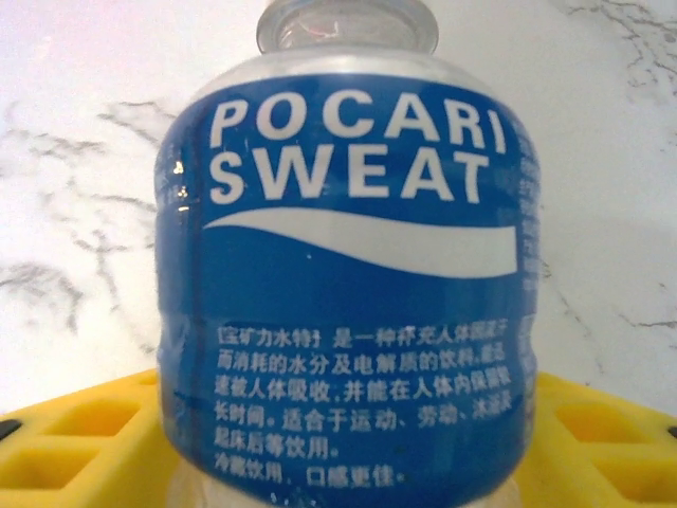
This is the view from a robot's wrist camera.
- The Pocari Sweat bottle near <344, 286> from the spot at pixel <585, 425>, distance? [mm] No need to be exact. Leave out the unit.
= 53
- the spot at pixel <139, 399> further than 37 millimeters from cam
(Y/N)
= Y
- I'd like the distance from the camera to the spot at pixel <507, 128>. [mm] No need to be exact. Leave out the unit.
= 66
